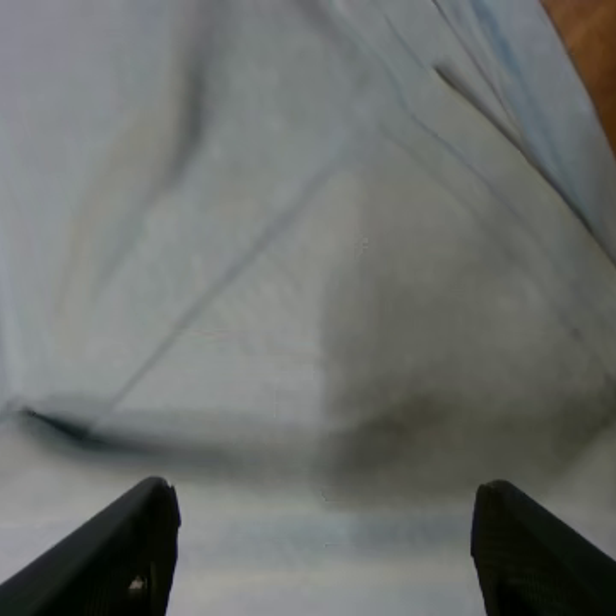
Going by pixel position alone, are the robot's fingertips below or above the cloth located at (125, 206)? Below
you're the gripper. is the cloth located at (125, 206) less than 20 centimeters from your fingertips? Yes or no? Yes
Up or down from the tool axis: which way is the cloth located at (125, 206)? Up
